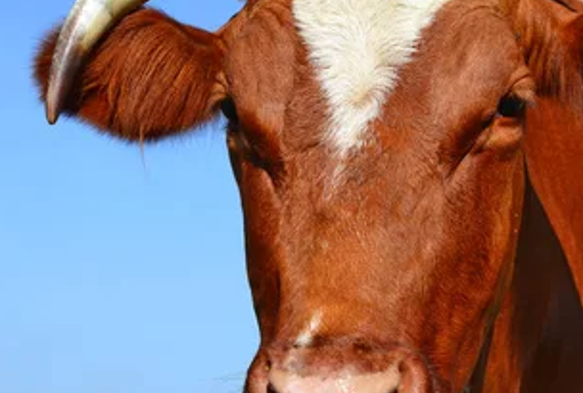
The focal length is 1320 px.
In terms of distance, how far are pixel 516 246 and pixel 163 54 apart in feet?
4.48

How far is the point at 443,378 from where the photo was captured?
3622mm

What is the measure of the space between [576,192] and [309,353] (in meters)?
2.00

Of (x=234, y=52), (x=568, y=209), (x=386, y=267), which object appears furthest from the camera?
(x=568, y=209)

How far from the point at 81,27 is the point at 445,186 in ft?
4.73

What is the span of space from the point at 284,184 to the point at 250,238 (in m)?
0.31

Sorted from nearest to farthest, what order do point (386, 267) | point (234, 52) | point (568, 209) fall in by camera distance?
1. point (386, 267)
2. point (234, 52)
3. point (568, 209)

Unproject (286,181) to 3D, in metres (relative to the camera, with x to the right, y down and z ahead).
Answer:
(-0.01, -0.04, 3.70)

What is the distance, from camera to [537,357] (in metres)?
4.79

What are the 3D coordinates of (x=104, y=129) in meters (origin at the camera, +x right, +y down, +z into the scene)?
(-0.68, -0.24, 4.83)

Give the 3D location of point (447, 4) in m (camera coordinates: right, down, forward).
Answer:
(0.47, -0.57, 3.95)

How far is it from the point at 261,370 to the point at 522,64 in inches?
54.1

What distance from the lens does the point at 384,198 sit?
3.53 metres

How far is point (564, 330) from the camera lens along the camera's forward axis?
15.7 ft

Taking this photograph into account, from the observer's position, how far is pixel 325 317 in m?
3.29

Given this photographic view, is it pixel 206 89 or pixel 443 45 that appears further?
pixel 206 89

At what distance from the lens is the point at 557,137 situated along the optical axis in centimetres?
486

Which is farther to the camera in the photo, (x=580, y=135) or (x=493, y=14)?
(x=580, y=135)

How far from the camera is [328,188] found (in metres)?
3.53

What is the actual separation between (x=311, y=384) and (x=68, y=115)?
6.80 ft

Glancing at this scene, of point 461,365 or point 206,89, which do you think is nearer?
point 461,365

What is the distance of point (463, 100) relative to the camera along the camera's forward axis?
375 centimetres

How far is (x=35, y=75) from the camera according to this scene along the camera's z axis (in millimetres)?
4776
